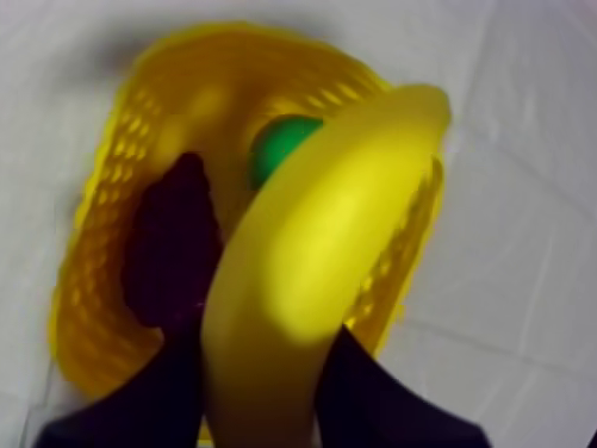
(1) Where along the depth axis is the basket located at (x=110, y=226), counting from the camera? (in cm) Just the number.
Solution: 25.2
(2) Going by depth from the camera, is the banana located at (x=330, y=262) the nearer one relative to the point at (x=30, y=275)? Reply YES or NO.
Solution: YES
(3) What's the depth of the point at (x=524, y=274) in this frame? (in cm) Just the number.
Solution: 41.6
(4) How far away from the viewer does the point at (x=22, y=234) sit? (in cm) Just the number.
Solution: 27.8
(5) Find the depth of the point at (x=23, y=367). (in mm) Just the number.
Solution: 290
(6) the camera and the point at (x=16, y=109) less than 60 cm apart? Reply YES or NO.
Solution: YES
